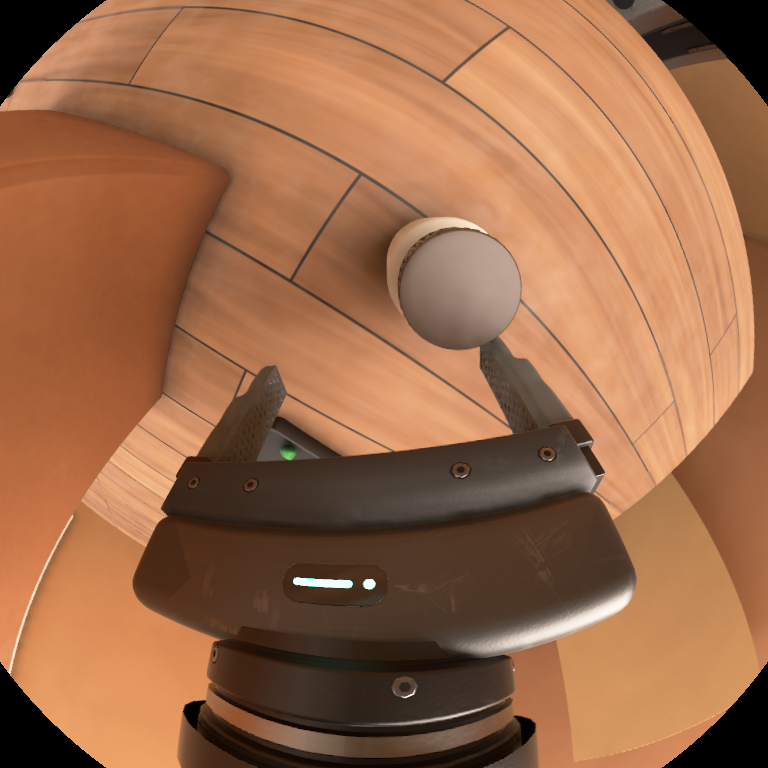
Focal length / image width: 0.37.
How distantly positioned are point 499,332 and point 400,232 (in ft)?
0.269

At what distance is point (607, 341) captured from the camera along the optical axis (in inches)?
8.14

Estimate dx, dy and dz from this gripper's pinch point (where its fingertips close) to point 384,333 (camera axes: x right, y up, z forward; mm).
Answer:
(4, 27, 58)

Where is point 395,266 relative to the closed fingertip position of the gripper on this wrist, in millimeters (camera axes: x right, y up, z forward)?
(9, 43, -31)

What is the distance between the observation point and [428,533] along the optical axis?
47 millimetres

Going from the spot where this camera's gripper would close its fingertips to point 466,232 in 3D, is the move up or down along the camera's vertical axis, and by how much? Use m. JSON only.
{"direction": "up", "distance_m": 0.045}

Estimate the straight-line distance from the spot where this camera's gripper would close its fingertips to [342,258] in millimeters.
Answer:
84

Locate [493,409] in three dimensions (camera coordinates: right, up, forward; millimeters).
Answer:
(100, -23, 248)

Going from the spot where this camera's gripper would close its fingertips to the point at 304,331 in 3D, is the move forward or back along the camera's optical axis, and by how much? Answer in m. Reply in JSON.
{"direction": "forward", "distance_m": 0.057}

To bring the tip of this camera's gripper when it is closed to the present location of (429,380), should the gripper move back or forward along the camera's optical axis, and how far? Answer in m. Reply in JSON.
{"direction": "forward", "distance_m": 0.080}

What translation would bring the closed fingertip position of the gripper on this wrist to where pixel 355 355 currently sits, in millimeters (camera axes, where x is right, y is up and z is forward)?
(-18, 12, 68)

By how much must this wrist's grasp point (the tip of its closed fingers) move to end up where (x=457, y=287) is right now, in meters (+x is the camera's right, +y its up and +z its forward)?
(0.032, 0.027, -0.049)

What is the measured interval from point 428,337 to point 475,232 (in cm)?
4.6

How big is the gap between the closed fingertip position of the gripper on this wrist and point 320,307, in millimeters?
78

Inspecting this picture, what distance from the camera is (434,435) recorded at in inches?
10.43

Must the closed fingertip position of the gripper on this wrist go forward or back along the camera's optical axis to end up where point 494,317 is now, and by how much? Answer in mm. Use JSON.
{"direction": "back", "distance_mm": 43}

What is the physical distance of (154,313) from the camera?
0.155 meters

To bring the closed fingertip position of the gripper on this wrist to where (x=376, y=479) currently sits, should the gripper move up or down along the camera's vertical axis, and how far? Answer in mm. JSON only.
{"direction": "down", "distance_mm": 31}

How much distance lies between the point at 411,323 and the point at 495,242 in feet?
0.153

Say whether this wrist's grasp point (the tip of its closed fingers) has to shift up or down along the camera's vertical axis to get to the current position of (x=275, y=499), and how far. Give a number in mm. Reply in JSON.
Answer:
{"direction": "down", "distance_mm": 37}
